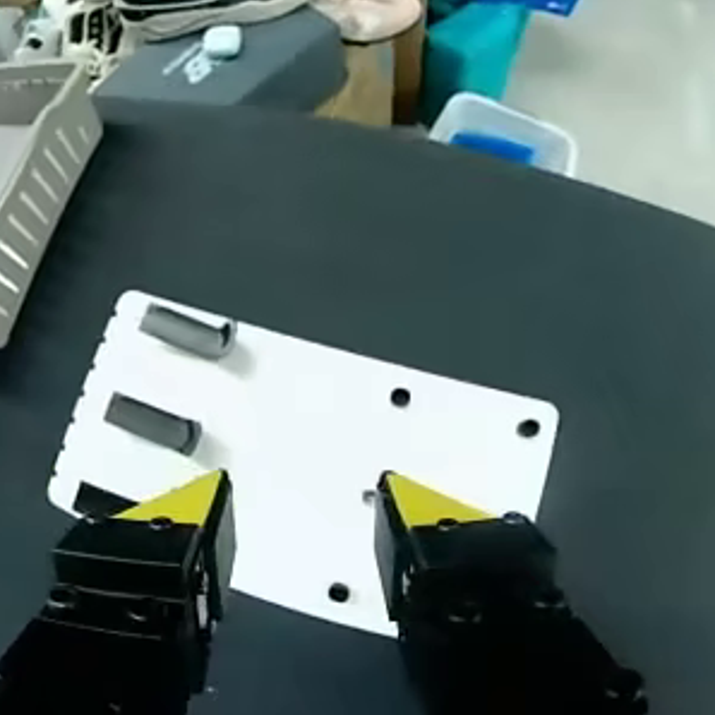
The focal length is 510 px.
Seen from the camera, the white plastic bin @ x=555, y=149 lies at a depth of 101 centimetres.
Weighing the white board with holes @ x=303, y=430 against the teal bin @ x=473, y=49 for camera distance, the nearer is the white board with holes.
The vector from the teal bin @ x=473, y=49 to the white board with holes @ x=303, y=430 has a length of 101 centimetres.
